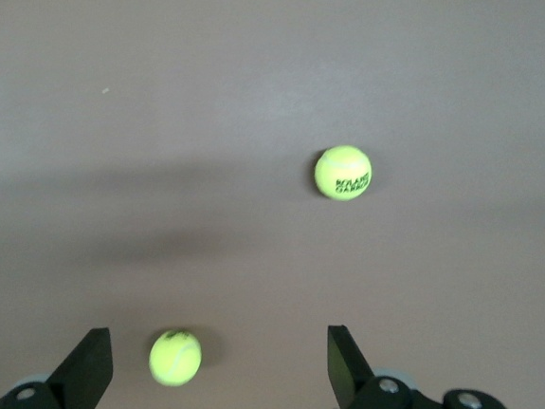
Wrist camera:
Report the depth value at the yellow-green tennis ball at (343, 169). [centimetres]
About 44.0 cm
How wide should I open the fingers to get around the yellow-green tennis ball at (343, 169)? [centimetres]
About 6.7 cm
